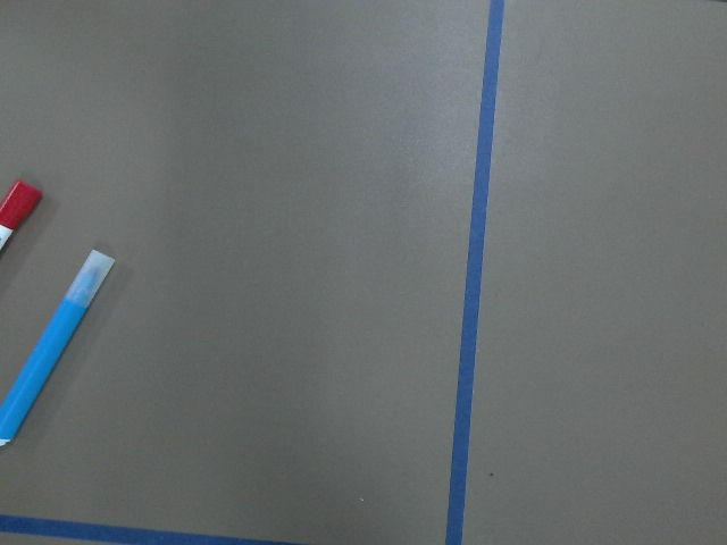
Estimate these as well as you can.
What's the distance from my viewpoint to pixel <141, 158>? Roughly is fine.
14 in.
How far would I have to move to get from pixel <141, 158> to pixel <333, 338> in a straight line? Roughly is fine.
7 in.
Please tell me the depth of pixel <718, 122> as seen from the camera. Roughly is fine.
15 in.
